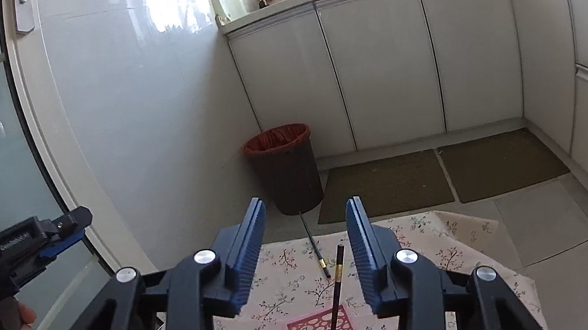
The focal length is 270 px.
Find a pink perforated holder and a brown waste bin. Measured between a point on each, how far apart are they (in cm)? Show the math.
Pink perforated holder: pixel (312, 328), depth ≈ 25.4 cm
Brown waste bin: pixel (280, 154), depth ≈ 92.1 cm
Gap in the image plane ≈ 18.9 cm
Depth gap = 92.1 - 25.4 = 66.7 cm
Distance = sqrt(gap in the image plane^2 + depth gap^2) = sqrt(18.9^2 + 66.7^2) = 69.3 cm
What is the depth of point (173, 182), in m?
0.672
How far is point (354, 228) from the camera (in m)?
0.105
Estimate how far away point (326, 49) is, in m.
1.010
